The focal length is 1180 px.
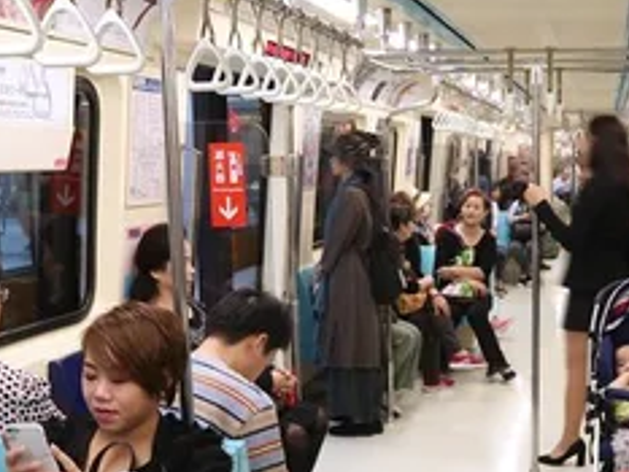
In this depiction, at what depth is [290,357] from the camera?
746 cm

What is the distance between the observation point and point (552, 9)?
25.0 ft

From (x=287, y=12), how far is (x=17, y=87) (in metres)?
1.13

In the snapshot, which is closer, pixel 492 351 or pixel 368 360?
pixel 368 360

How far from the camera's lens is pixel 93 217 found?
5.63 meters

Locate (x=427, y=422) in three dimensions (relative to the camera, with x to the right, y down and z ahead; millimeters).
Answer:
(747, 1230, 7724)

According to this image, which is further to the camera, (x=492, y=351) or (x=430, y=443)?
(x=492, y=351)

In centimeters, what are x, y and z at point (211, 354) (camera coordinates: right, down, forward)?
(-30, 35, 352)

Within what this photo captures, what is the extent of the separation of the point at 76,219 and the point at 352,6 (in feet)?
10.1

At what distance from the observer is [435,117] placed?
42.8 feet

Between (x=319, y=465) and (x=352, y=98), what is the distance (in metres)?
2.14

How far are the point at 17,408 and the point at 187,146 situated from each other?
145 inches

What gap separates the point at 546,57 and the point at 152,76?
1982 millimetres

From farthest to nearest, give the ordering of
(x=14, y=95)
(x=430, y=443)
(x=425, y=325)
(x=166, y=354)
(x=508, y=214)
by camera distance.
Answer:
1. (x=508, y=214)
2. (x=425, y=325)
3. (x=430, y=443)
4. (x=14, y=95)
5. (x=166, y=354)

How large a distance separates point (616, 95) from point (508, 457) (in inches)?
500

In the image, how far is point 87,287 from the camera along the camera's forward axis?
5563mm

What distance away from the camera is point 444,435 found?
7.31 meters

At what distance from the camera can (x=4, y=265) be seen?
5.08 metres

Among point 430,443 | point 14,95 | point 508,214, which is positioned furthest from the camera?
point 508,214

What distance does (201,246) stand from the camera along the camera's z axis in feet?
26.3

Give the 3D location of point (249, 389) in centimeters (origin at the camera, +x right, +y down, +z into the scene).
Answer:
(-18, 44, 335)

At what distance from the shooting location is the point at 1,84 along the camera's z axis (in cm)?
464

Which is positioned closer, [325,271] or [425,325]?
[325,271]
